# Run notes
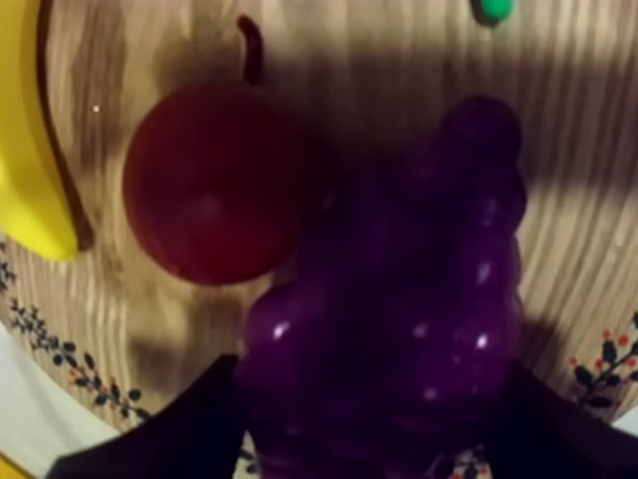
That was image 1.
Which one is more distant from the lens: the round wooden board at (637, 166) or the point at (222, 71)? the point at (222, 71)
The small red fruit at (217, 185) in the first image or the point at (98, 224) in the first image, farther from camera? the point at (98, 224) in the first image
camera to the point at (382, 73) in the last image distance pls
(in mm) 129 mm
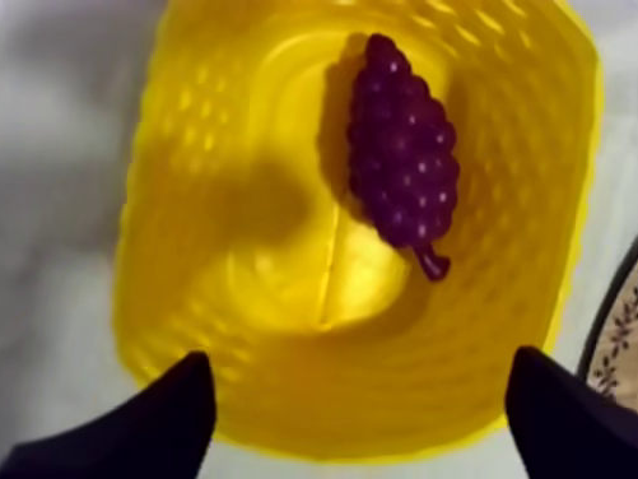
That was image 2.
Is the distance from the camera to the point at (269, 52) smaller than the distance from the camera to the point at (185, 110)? no
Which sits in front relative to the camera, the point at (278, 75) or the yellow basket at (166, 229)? the yellow basket at (166, 229)
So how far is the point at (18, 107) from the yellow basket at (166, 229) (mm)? 166 mm
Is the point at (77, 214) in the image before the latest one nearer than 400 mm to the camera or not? yes
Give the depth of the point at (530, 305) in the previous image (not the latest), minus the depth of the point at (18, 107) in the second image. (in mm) -132 mm
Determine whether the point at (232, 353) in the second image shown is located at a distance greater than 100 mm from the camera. yes
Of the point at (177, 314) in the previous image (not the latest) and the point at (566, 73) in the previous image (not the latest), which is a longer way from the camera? the point at (177, 314) in the previous image (not the latest)
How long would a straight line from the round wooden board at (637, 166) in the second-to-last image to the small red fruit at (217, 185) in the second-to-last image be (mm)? 113 mm
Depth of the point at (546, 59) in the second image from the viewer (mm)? 204 mm
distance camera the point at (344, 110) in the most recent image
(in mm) 281 mm
